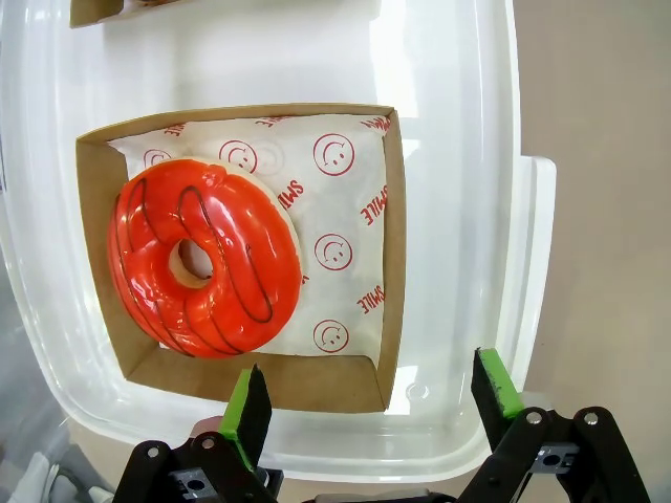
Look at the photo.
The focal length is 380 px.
The surface at (542, 38) is how far from the camera? No need to be exact. It's about 5 in away.
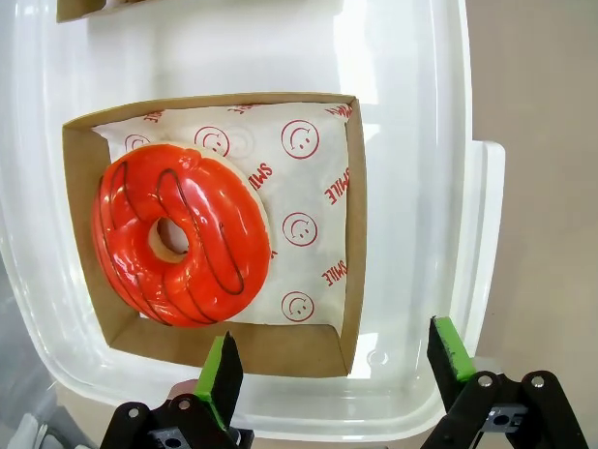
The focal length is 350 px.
The surface at (221, 422) is how far from the camera? No need to be exact. It's about 4 in away.
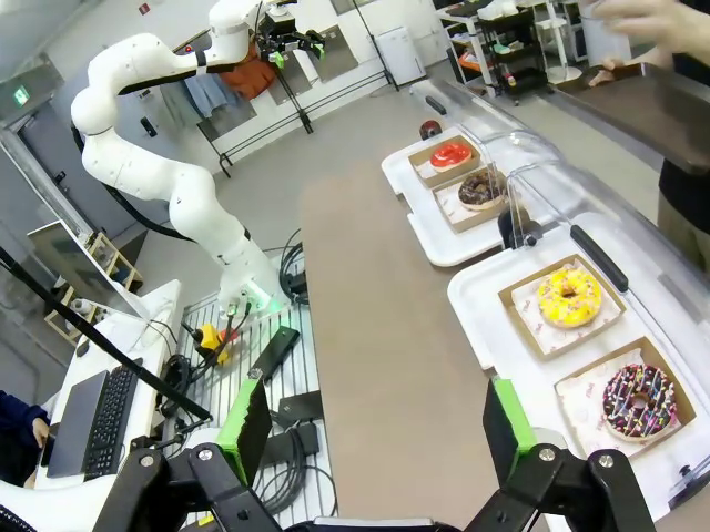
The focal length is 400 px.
The surface at (531, 61) is how far from the camera? No need to be exact. It's about 104 in away.
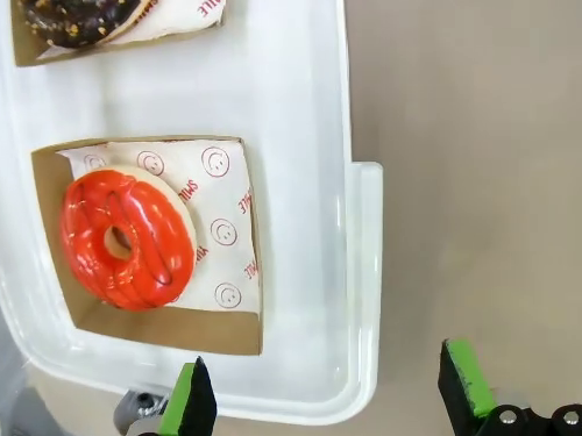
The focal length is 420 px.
The surface at (348, 247) is how far from the camera? No need to be exact. It's about 9 in away.
